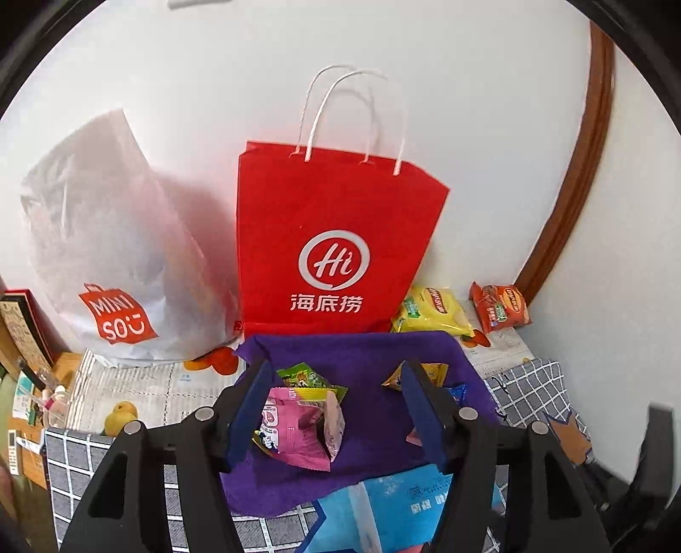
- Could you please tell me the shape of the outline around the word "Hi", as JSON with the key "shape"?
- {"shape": "circle"}
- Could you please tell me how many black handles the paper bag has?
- The paper bag's handles are white rather than black, and there are two of them.
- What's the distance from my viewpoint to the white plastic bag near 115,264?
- around 7 in
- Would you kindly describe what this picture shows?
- A black two-fingered gripper reaches over a table where snack packets lie on and around a purple cloth, with a red paper bag and a white MINISO bag standing against a white wall behind.
